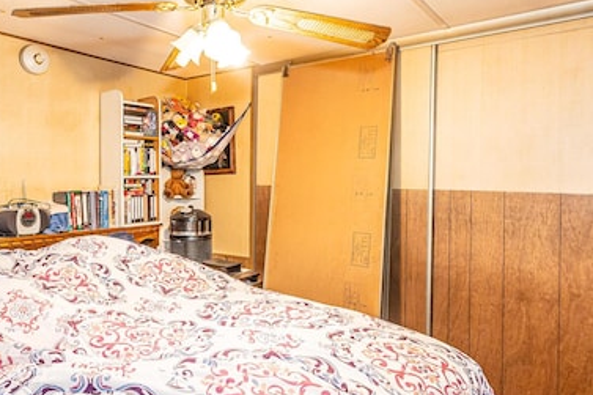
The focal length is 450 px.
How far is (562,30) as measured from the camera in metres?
2.63

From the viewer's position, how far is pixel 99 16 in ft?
7.60

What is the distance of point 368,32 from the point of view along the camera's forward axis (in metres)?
1.79

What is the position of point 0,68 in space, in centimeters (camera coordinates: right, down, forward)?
(-186, -81, 252)

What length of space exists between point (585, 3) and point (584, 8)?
0.10 ft

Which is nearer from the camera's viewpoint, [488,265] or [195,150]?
[488,265]

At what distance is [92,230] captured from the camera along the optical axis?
2817 mm

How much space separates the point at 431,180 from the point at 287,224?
1.05m

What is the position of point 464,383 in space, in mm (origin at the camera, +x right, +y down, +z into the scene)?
(537, 607, 1619)

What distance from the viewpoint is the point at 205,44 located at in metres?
1.63

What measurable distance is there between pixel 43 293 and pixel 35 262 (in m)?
0.30

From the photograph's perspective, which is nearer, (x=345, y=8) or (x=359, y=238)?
(x=345, y=8)

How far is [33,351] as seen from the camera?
146 cm

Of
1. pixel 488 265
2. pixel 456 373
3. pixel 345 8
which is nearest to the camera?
pixel 456 373

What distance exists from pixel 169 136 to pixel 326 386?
2575mm

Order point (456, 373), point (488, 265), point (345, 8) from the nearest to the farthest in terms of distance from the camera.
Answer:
point (456, 373)
point (345, 8)
point (488, 265)

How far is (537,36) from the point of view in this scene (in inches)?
106

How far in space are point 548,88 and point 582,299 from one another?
115 cm

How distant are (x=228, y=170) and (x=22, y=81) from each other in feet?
5.61

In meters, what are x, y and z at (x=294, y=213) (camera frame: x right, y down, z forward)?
(-0.03, 0.11, 3.37)

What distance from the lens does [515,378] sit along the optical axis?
2.85 metres

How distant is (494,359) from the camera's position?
2899 mm

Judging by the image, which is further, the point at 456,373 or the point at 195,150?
the point at 195,150
